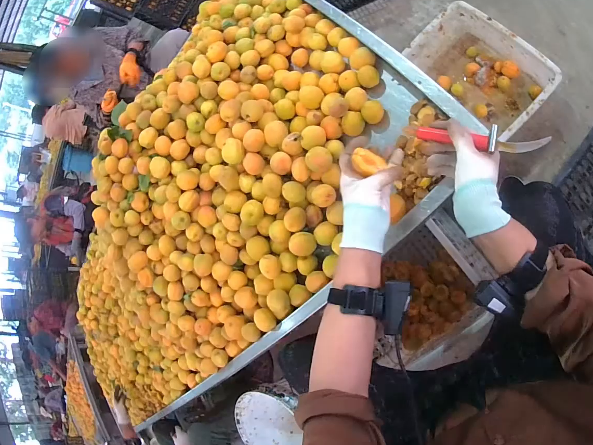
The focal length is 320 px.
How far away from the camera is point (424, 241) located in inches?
33.20

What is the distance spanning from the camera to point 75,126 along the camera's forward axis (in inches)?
90.69

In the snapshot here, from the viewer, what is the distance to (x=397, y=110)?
524 mm

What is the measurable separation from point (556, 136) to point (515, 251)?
1.902ft

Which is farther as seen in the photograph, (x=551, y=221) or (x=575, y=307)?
(x=551, y=221)

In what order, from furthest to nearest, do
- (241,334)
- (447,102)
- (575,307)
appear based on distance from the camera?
(241,334) > (447,102) > (575,307)

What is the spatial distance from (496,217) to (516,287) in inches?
3.41

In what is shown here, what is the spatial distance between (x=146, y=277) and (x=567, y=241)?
828mm

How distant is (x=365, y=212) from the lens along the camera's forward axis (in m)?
0.390

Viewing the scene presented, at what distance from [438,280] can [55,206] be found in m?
2.000

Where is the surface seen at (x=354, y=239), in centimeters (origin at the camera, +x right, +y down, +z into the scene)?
(7.1, 2.1, 39.1)

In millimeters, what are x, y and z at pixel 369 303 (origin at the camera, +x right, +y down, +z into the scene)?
(87, 100, 376)

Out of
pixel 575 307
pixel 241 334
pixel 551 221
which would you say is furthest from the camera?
pixel 241 334

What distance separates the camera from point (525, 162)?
665mm

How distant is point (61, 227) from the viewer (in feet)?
5.067

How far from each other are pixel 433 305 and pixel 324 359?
537 millimetres

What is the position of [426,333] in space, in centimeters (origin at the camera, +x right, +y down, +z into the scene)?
(34.4, 31.3, 78.7)

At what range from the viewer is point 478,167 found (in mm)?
319

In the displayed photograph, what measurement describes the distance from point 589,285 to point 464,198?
19.3 cm

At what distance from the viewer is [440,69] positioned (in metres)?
0.822

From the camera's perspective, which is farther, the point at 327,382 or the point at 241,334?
the point at 241,334

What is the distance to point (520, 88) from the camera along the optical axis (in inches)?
26.27

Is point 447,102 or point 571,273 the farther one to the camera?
point 447,102
